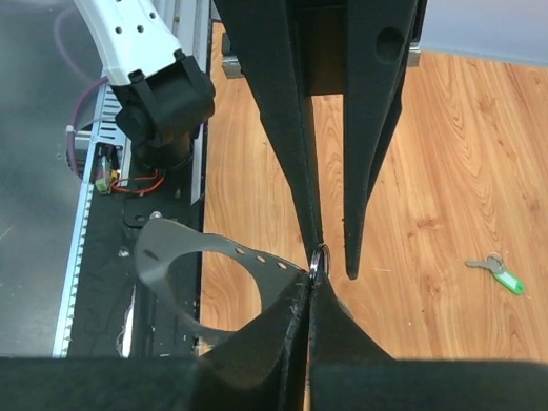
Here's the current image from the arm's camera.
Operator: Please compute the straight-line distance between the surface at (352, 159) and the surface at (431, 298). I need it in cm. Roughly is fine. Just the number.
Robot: 44
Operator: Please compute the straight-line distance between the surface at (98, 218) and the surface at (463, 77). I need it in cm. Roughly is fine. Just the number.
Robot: 59
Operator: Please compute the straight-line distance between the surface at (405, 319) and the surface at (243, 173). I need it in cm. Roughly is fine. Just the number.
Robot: 26
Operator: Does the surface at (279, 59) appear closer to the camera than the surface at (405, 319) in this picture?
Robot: Yep
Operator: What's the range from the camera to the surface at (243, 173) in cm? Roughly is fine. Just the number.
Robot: 57
